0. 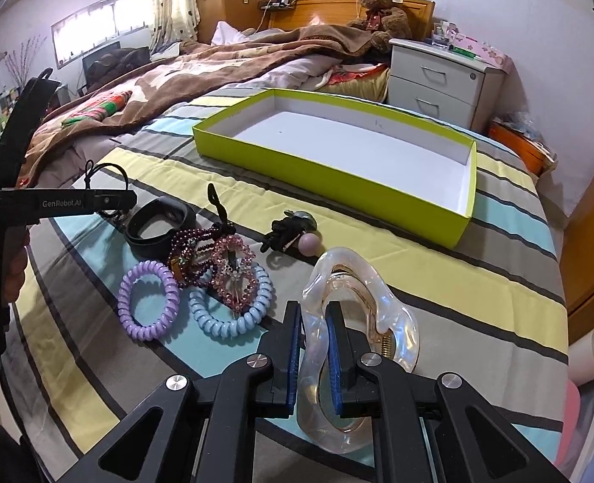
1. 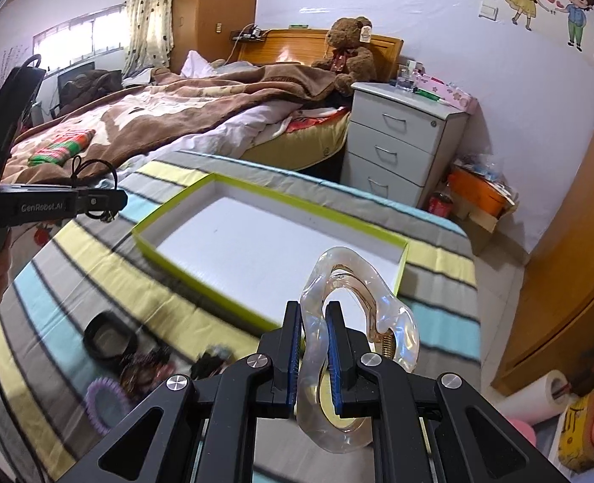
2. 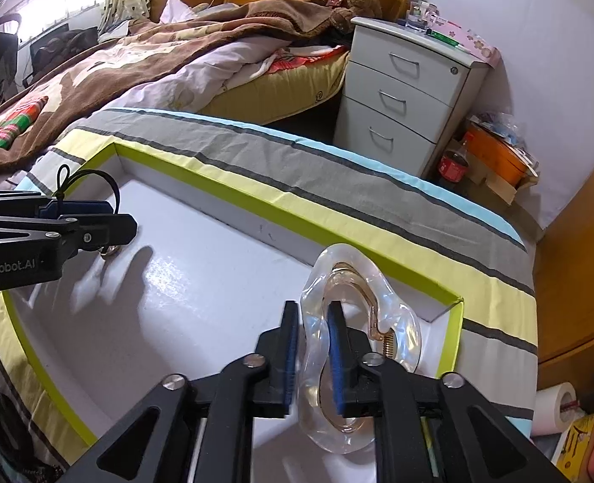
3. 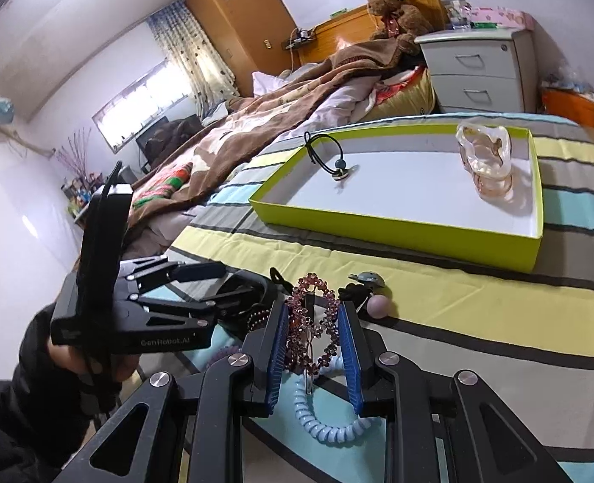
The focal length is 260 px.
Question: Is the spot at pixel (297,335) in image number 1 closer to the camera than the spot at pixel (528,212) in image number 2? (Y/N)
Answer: Y

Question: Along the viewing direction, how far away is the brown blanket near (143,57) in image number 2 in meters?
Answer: roughly 0.628 meters

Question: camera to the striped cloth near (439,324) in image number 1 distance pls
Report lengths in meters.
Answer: roughly 0.229 meters

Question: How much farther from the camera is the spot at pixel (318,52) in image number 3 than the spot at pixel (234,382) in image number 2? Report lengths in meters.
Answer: 1.657 meters

